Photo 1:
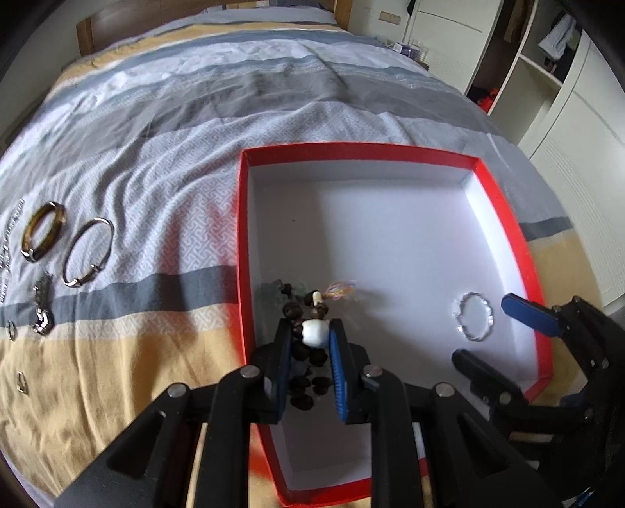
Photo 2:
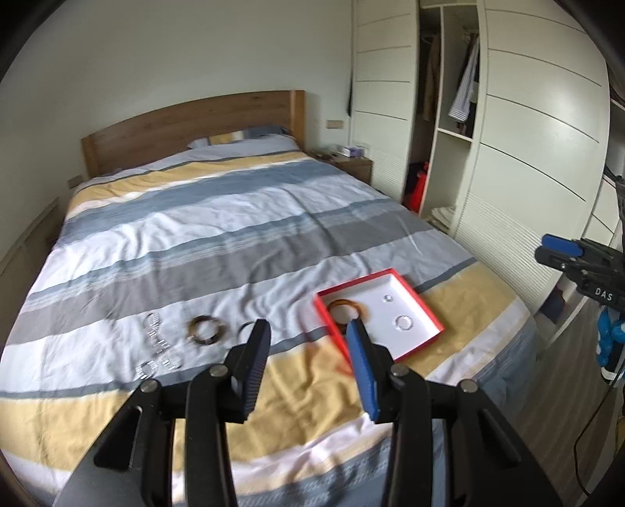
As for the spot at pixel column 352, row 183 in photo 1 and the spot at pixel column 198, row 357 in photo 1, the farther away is the spot at pixel column 352, row 183 in photo 1.
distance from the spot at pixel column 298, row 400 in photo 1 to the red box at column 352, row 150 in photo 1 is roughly 16.0cm
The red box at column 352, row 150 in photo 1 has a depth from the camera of 15.7cm.
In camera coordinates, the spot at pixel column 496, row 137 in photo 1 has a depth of 28.6cm.
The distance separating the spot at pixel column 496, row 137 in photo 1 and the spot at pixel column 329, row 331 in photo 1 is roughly 45.0cm.
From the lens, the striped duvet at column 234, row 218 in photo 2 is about 81.8cm away.
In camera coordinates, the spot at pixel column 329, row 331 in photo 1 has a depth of 10.8cm.
